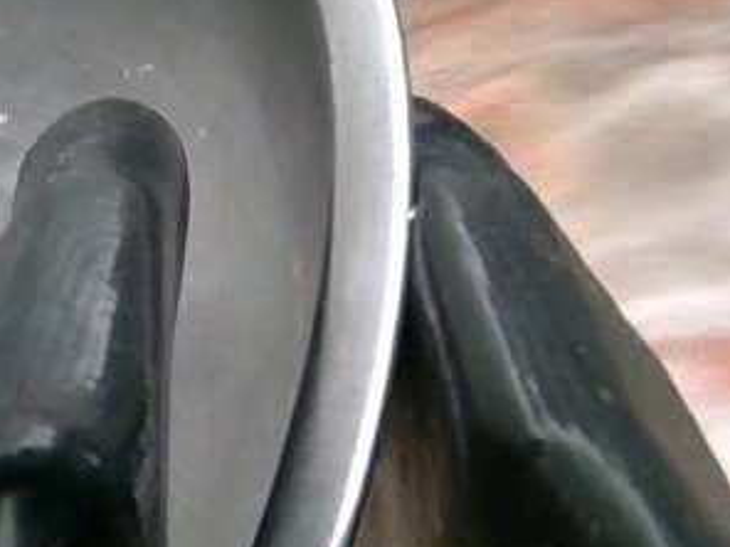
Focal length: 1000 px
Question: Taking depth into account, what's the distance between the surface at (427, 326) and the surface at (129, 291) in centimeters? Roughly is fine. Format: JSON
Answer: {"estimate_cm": 2}

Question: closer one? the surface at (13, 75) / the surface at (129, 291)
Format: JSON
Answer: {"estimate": "surface at (129, 291)"}

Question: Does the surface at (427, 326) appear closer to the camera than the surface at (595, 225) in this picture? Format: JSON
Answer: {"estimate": true}

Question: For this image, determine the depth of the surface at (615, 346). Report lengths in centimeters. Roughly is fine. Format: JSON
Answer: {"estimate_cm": 7}

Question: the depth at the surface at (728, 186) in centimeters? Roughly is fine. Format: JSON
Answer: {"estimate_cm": 38}

